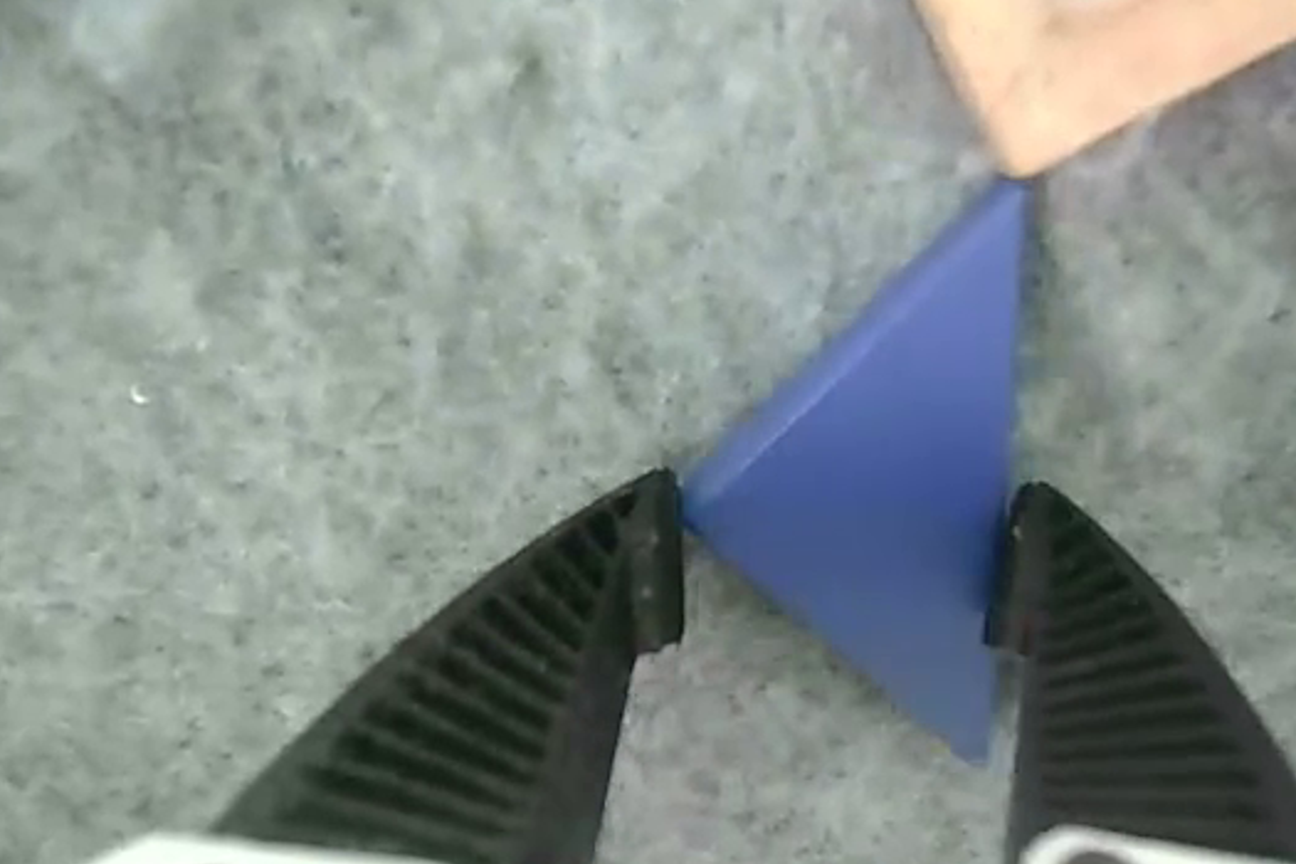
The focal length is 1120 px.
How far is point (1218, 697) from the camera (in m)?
0.09
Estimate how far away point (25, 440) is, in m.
0.12
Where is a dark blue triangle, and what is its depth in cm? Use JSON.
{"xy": [855, 497], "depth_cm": 11.4}
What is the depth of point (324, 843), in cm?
7.8
